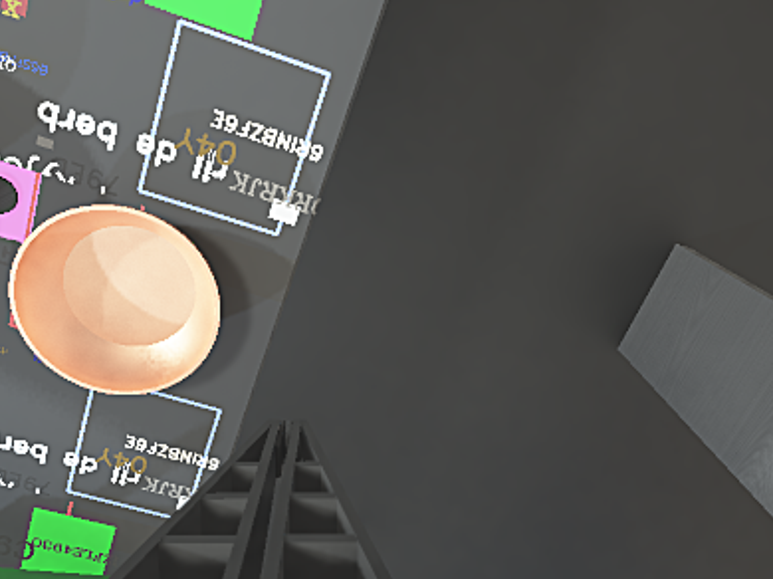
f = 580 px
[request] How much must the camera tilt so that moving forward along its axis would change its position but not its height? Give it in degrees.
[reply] approx. 66°
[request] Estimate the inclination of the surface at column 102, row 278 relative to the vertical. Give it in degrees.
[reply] approx. 90°
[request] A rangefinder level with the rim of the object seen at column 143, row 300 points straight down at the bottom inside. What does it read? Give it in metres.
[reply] approx. 0.023 m
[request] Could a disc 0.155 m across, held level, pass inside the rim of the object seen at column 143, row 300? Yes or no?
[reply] no
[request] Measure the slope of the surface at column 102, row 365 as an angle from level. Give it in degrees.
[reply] approx. 54°
